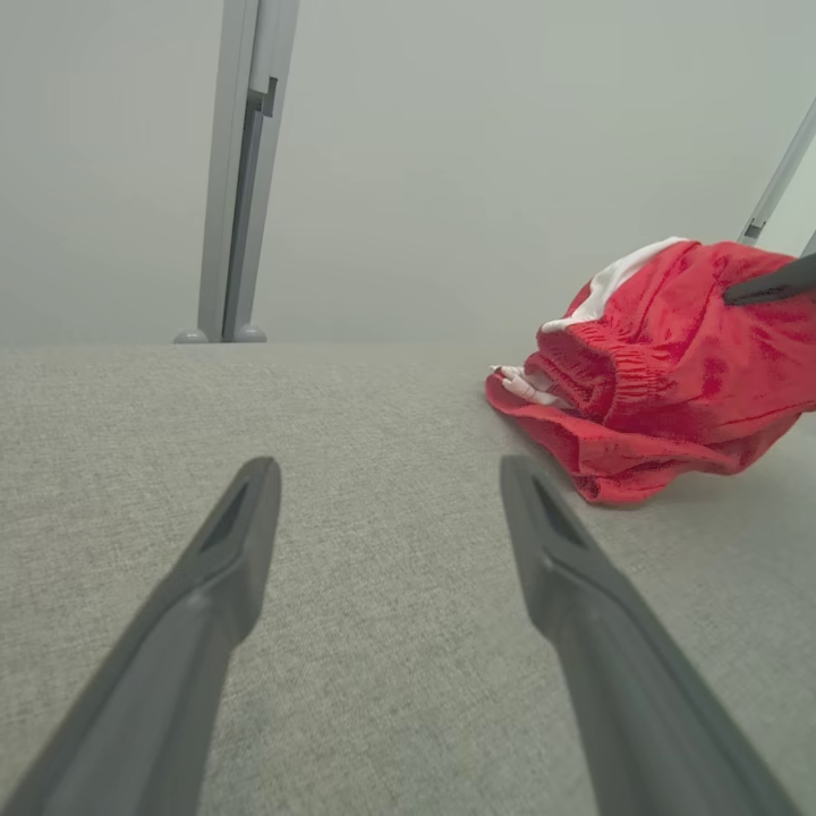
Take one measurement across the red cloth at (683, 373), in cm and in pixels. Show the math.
Actual span ~ 15.3 cm
Edges: (556, 458), (804, 294)
Span in pixels = sqrt((804 - 556)**2 + (458 - 294)**2) = 297 px
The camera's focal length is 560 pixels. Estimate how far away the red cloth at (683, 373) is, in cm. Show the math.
Depth = focal length * actual span / span in pixels = 560 * 15.3 / 297 = 28.8 cm
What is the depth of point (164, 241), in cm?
55.1
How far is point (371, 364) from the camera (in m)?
0.368
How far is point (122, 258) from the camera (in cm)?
53.7
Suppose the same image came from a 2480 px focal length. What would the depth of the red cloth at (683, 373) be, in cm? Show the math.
Depth = focal length * actual span / span in pixels = 2480 * 15.3 / 297 = 127.8 cm
